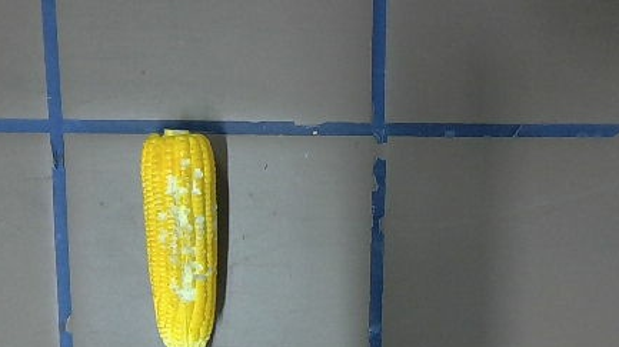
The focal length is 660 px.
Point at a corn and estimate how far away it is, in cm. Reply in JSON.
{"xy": [177, 159], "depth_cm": 44.8}
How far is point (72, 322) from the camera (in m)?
0.513
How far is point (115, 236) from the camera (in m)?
0.503
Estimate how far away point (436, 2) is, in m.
0.478
